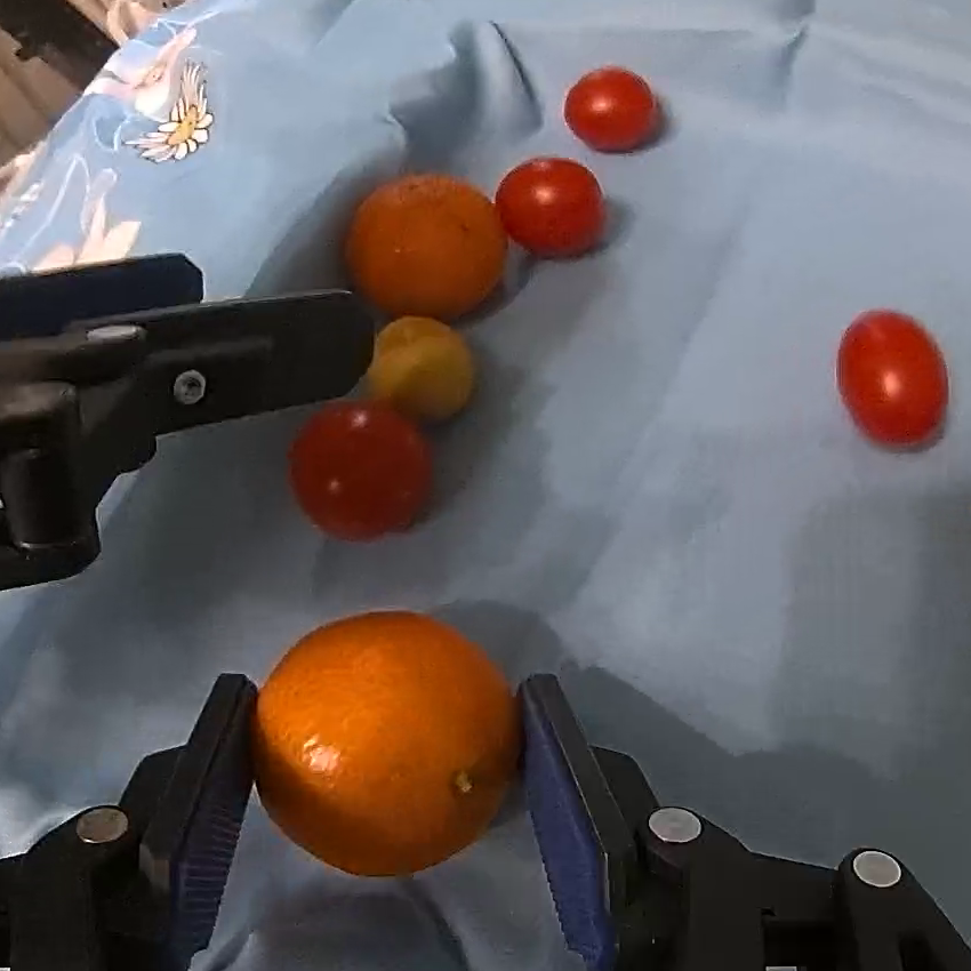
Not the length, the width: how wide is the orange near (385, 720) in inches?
1.6
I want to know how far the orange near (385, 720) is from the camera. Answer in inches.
3.8
